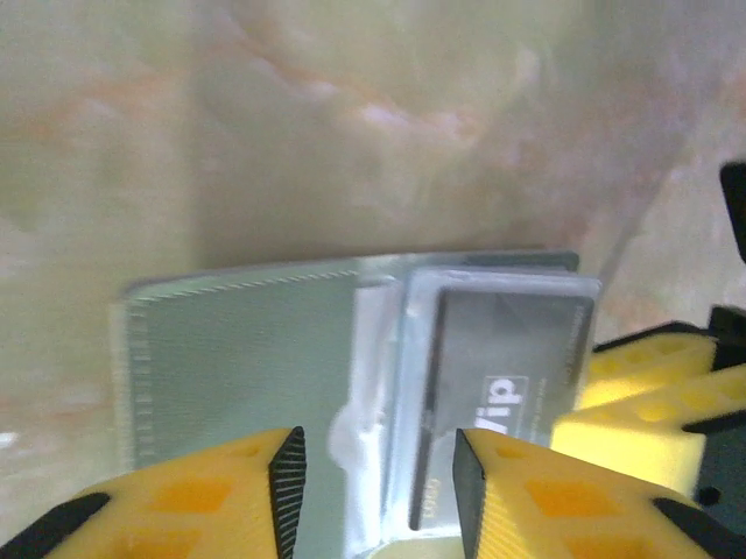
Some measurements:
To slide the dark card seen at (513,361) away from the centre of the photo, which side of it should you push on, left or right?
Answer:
Left
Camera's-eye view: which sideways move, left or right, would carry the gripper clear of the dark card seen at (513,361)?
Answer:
Left
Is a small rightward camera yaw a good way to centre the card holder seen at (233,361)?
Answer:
No
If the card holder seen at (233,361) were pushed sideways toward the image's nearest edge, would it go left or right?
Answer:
Left
